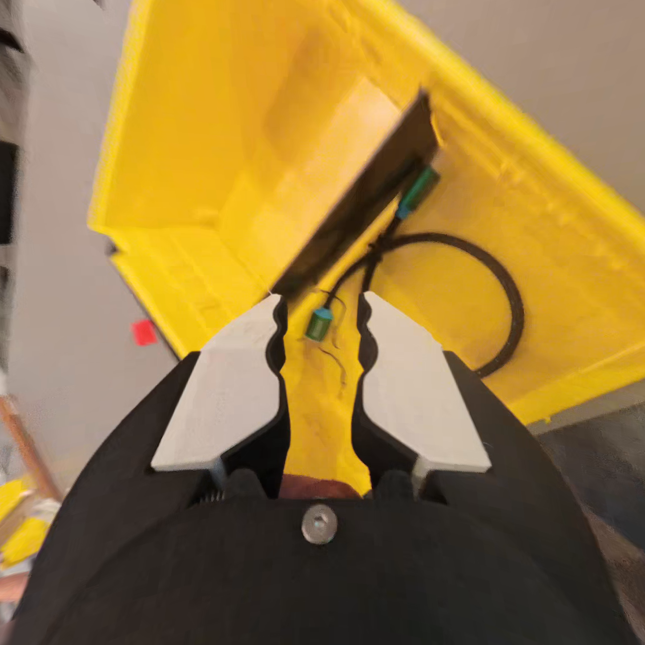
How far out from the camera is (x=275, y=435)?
0.231ft

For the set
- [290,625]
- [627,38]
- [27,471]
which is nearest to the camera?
[290,625]

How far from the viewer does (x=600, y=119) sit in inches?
5.81

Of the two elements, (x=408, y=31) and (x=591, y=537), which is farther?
(x=408, y=31)

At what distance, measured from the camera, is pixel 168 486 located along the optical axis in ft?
0.191

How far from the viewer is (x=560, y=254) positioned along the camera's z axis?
160 millimetres

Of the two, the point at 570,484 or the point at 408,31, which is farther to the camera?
the point at 570,484

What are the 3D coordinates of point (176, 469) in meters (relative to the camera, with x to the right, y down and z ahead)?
(-0.030, 0.030, 0.061)

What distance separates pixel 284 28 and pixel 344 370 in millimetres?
251

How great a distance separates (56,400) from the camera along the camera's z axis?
77.6cm

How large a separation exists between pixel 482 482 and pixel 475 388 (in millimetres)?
26

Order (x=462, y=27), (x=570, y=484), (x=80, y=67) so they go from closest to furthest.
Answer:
(x=462, y=27) → (x=570, y=484) → (x=80, y=67)

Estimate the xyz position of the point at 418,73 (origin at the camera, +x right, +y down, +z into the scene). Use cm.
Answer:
(3.7, -9.5, 11.1)

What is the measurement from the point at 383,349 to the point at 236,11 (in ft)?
0.704

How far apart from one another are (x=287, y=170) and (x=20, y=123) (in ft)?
9.252

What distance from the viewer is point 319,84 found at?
0.211m

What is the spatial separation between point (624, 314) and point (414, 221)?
0.408 feet

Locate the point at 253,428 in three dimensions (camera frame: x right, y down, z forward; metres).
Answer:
(-0.016, 0.025, 0.069)

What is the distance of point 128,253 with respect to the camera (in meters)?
0.226

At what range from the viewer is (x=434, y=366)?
8.6 centimetres

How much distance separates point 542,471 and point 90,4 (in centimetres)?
54.8

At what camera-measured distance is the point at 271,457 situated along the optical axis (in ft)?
0.239

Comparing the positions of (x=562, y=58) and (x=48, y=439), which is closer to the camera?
(x=562, y=58)
